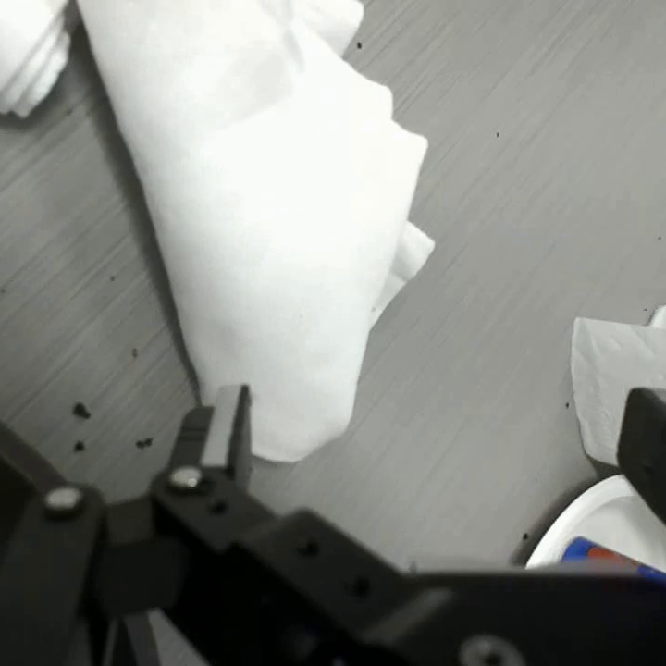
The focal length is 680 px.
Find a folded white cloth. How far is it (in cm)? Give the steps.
Location: (277, 250)
Edges: (157, 240), (423, 156)
Size in the image = √((423 - 157)² + (240 - 156)²) = 279 px
Real size ≈ 10.1 cm
Depth = focal length · real size / size in the image = 680 · 10.1 / 279 = 24.6 cm
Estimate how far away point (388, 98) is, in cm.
24.6
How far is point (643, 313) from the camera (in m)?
0.461
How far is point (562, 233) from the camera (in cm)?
39.7
